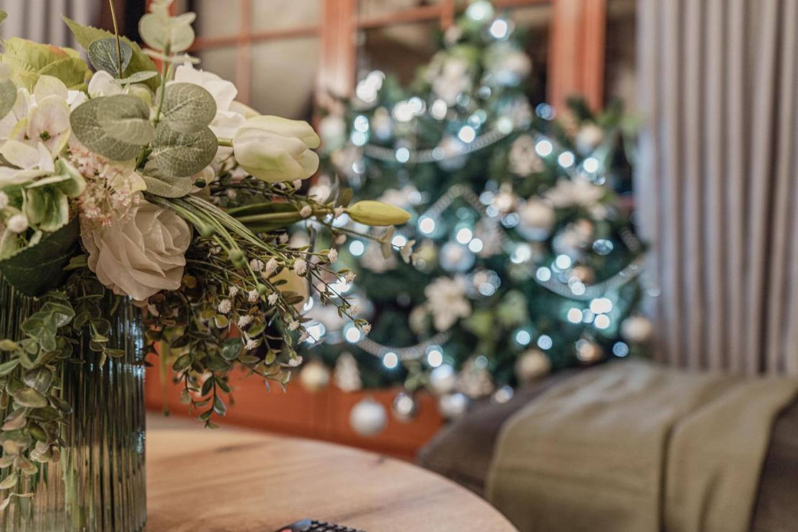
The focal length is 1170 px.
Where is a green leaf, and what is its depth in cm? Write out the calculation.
Position in the image: (134, 59)
Endpoints: (63, 17), (159, 77)
Size in pixels = sqrt((159 - 63)^2 + (77 - 17)^2) = 113 px
Actual size: about 8.3 cm
Distance = focal length * actual size / size in pixels = 1170 * 8.3 / 113 = 85.9 cm
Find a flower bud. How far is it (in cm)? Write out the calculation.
Position in the image: (276, 148)
Endpoints: (233, 141), (318, 156)
Size in pixels = sqrt((318 - 233)^2 + (156 - 141)^2) = 86 px
Actual size: about 6.2 cm
Distance = focal length * actual size / size in pixels = 1170 * 6.2 / 86 = 84.3 cm
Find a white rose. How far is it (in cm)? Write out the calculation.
Position in the image: (139, 252)
Endpoints: (88, 265), (191, 236)
Size in pixels = sqrt((191 - 88)^2 + (265 - 236)^2) = 107 px
Actual size: about 7.5 cm
Distance = focal length * actual size / size in pixels = 1170 * 7.5 / 107 = 82.0 cm
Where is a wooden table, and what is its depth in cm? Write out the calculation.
Position in the image: (297, 486)
Endpoints: (147, 471), (514, 528)
Size in pixels = sqrt((514 - 147)^2 + (528 - 471)^2) = 371 px
Actual size: about 34.6 cm
Distance = focal length * actual size / size in pixels = 1170 * 34.6 / 371 = 109.1 cm
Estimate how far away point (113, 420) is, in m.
0.892
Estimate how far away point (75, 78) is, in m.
0.869
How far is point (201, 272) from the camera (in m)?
0.885
